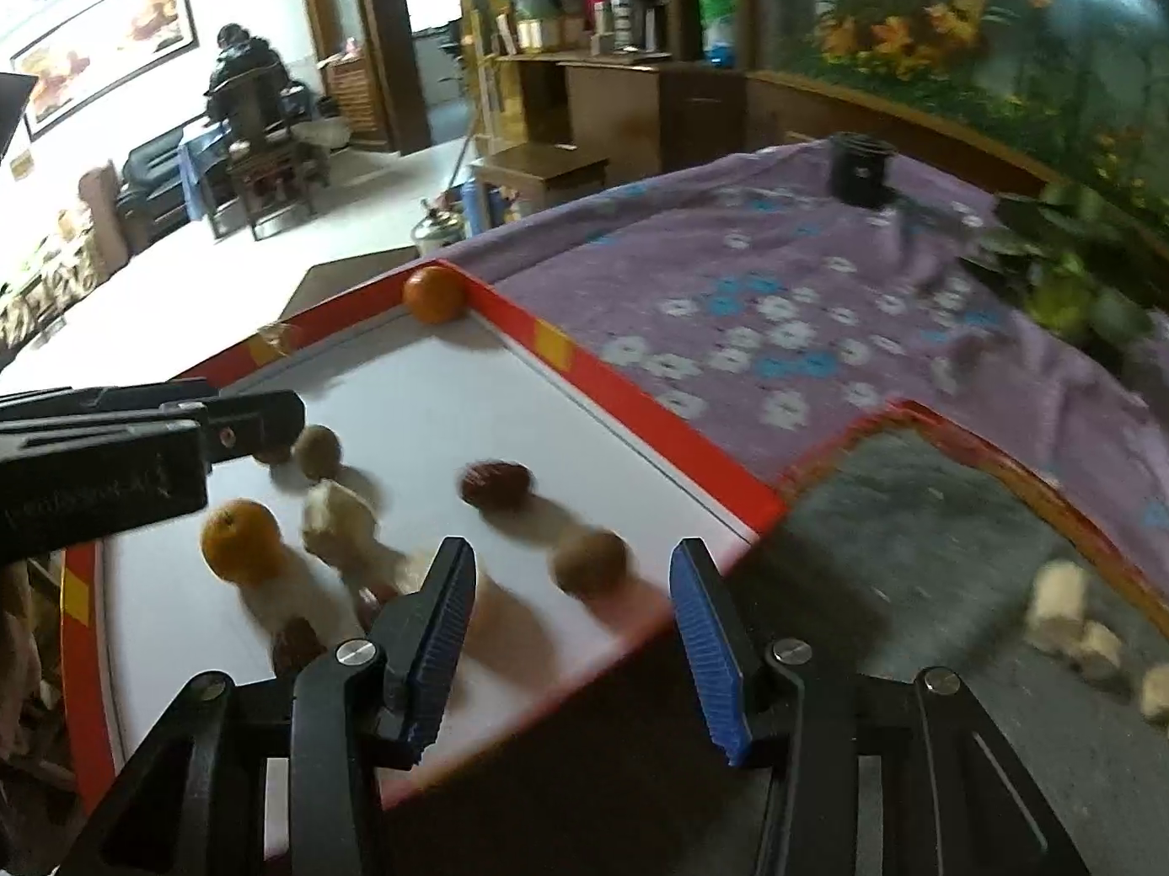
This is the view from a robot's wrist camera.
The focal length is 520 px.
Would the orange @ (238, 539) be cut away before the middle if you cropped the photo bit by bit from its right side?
no

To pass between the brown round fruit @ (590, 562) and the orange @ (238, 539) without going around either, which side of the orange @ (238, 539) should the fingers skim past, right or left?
right

